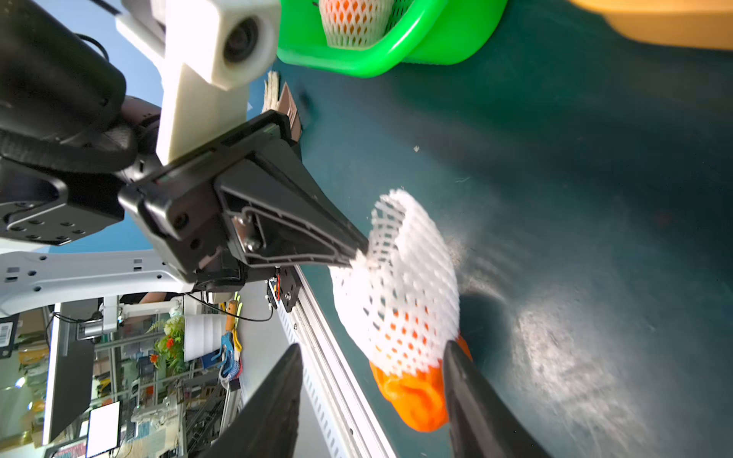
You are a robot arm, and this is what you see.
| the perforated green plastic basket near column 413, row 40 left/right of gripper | Right |
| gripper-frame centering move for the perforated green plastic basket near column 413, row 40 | 24 mm right; 104 mm up |
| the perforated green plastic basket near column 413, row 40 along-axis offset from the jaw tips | 100 mm |
